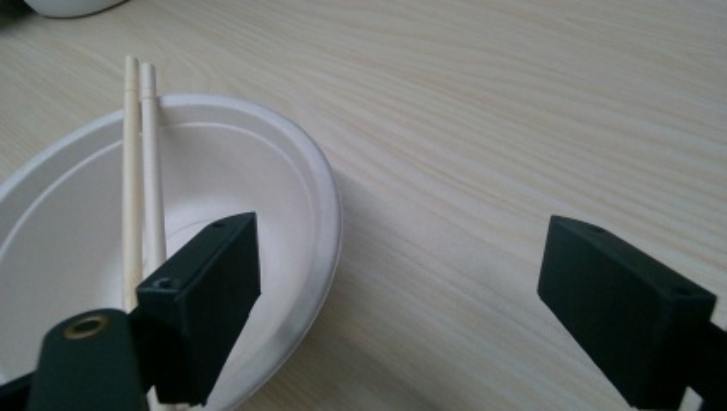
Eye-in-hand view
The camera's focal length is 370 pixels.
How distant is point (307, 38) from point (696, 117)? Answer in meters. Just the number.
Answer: 0.230
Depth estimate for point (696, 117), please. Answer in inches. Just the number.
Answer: 7.7
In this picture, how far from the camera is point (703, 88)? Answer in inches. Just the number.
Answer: 8.1
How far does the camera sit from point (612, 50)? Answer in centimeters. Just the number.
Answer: 22.8
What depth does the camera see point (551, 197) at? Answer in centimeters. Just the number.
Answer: 17.5
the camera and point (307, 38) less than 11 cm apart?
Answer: Nope.
